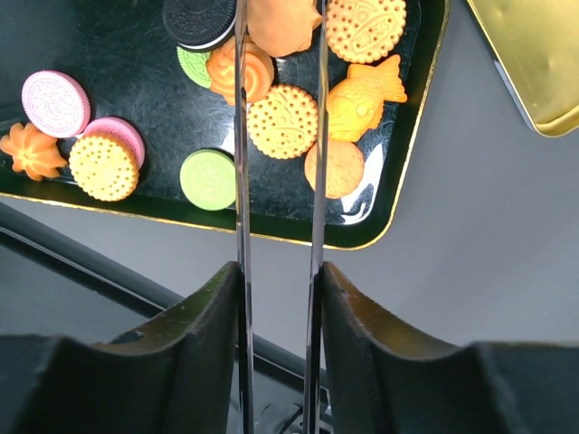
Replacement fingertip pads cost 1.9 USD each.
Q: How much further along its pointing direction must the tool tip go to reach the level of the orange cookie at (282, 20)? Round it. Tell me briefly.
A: Around 5 inches forward.
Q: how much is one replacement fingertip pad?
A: One replacement pad costs 1.9 USD.
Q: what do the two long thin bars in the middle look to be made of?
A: shiny metal, by the look of it
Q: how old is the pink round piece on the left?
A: I can't tell its age from a photo.
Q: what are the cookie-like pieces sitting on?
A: They're on a dark tray with a gold-coloured rim.
